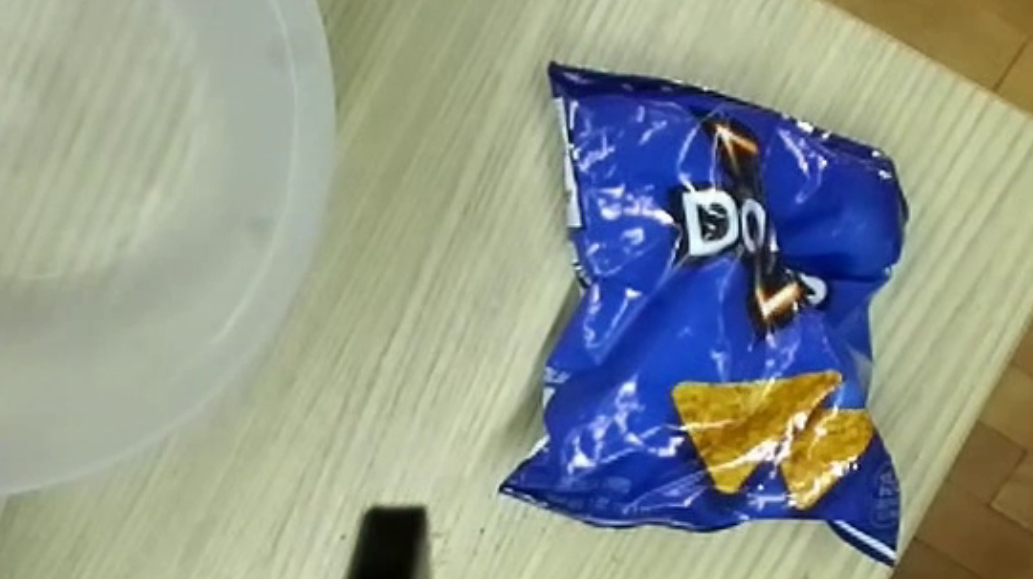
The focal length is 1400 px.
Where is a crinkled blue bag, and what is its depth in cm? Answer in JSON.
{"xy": [731, 205], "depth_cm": 42.2}
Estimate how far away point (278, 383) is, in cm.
45.2
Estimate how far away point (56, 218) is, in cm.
43.6
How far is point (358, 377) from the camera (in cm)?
45.4
